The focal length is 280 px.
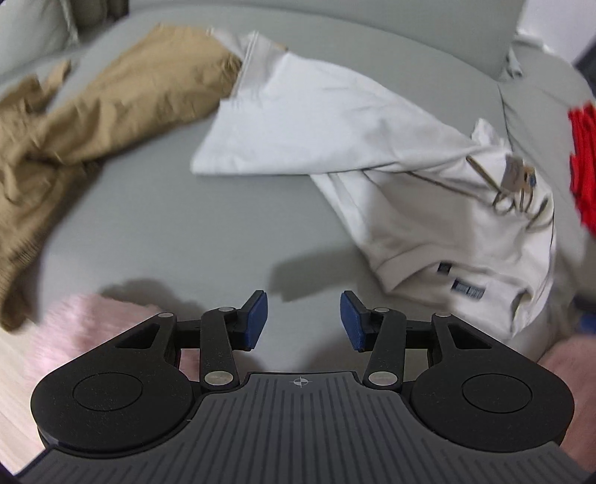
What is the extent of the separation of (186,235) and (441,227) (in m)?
0.23

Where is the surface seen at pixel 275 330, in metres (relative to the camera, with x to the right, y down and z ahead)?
(-0.019, 0.062, 0.179)

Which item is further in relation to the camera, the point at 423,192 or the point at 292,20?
the point at 292,20

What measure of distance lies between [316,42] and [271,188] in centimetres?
29.8

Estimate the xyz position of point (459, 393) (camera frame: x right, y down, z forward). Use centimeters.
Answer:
(3.7, 3.7, 5.1)

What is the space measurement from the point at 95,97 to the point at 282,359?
0.31 meters

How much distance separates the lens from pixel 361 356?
0.593ft

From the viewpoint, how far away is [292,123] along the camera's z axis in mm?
263

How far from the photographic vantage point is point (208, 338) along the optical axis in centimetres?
7.9

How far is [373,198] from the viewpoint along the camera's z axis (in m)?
0.24

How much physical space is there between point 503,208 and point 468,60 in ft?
1.32

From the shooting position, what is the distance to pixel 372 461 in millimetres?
37

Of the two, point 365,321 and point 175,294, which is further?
point 175,294

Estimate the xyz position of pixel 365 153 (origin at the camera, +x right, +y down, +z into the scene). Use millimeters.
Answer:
(60, -83, 258)

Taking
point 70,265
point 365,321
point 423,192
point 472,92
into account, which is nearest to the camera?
point 365,321

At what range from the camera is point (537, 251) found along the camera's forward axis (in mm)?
255

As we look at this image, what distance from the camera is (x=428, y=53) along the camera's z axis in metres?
0.41

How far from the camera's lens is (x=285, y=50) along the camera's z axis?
33.2 cm

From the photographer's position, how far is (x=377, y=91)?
0.962 ft

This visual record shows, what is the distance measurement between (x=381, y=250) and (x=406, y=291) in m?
0.04

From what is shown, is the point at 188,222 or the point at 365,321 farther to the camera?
the point at 188,222

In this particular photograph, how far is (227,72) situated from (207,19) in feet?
0.82

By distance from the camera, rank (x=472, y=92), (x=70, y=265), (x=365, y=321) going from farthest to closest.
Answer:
(x=472, y=92) → (x=70, y=265) → (x=365, y=321)
